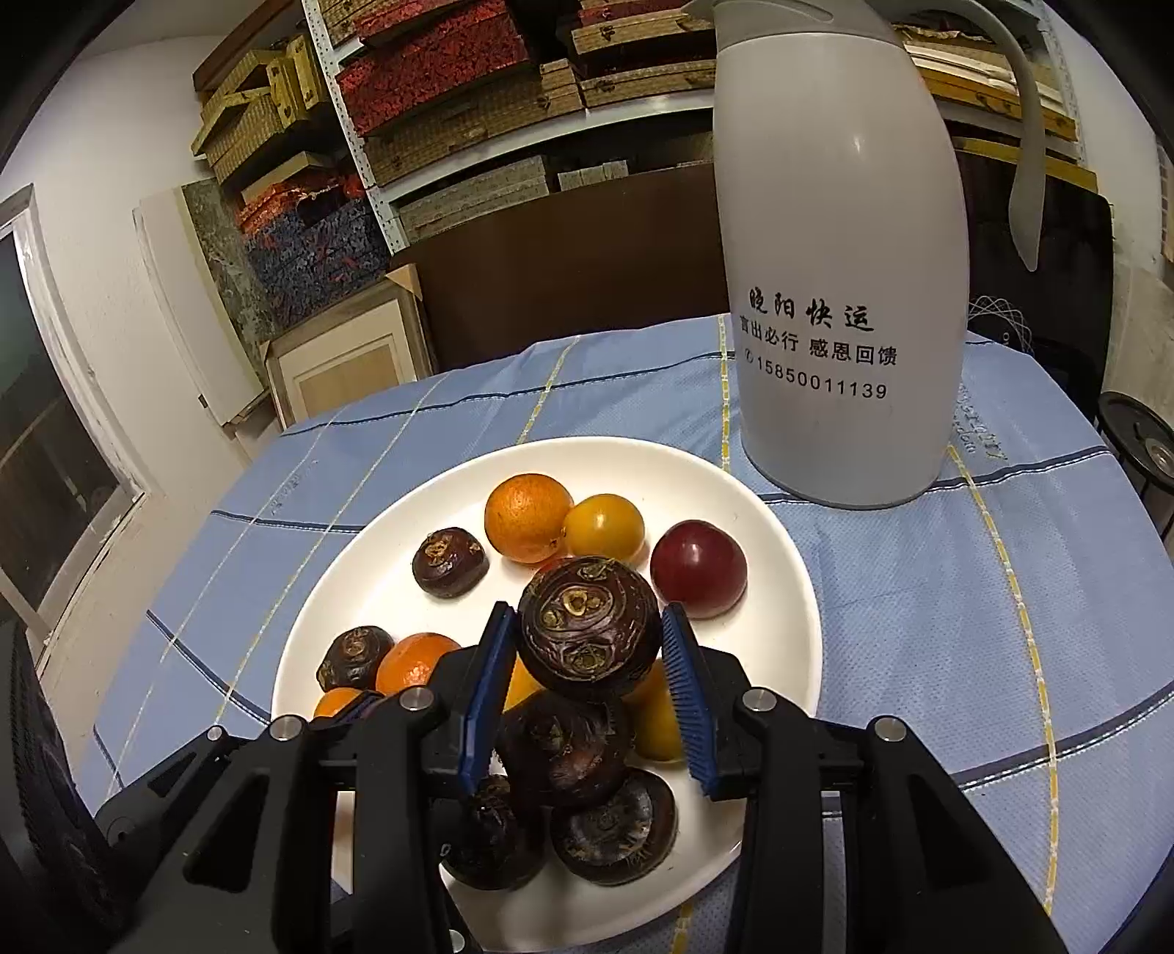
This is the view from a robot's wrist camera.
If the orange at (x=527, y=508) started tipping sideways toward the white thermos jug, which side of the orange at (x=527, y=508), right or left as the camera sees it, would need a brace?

right

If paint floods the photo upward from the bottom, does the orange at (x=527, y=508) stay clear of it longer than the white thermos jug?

no

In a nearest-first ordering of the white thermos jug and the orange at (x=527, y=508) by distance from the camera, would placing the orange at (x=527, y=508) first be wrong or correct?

wrong

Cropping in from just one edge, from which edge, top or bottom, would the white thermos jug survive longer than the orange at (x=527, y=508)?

bottom

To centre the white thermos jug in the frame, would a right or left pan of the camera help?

right

